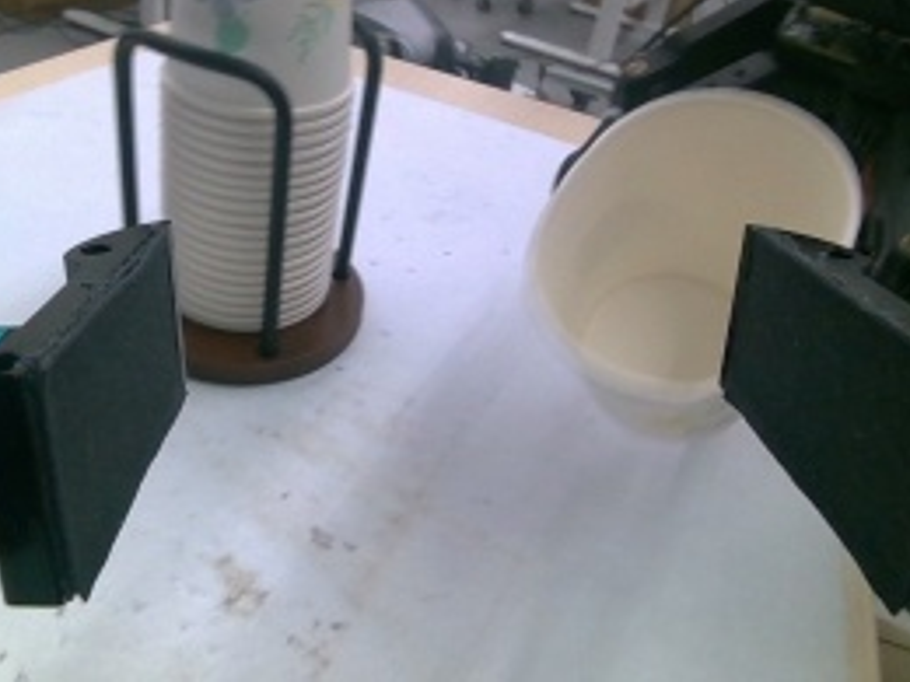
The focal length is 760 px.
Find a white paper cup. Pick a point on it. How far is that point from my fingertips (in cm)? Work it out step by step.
Where the fingertips would meet: pixel (450, 313), depth ≈ 11.4 cm
White paper cup: pixel (715, 162), depth ≈ 18.6 cm
Forward = object depth - fingertip depth = 18.6 - 11.4 = 7.2 cm
Right of the fingertips ≈ 7.1 cm
Down from the fingertips ≈ -3.2 cm
Total distance = √(forward² + right² + down²) = √(7.2² + 7.1² + (-3.2)²) = 10.6 cm
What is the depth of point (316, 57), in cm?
26.2
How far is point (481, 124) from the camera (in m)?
0.57
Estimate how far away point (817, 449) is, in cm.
8.6
